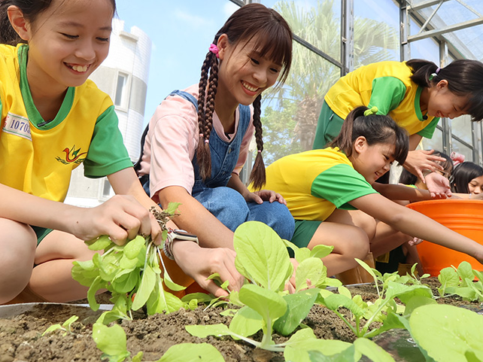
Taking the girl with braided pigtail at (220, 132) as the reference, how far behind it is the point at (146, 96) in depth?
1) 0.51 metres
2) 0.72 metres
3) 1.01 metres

3)

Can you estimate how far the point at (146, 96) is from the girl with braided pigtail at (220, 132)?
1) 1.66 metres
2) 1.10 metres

2)

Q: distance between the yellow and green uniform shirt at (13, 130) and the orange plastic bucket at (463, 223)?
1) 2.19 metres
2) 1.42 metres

2)

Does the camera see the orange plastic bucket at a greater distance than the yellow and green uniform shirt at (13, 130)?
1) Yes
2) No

1)

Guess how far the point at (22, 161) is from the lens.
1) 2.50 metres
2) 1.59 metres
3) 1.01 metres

3)

